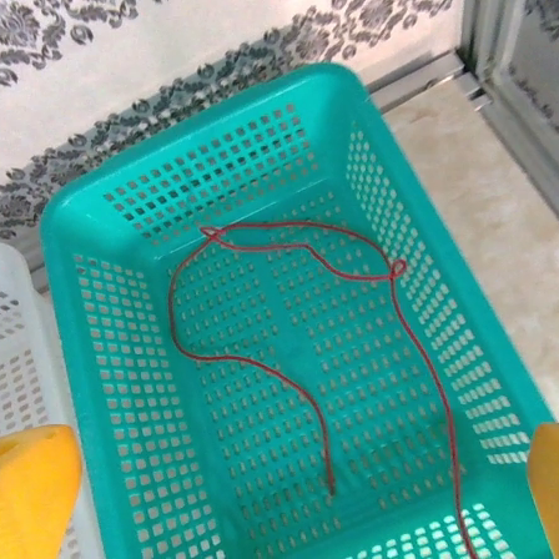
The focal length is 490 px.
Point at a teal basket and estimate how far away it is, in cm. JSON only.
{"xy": [205, 452], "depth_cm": 38.5}
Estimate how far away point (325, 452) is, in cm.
37.0
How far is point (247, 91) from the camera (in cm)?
36.7
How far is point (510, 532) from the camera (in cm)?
26.9
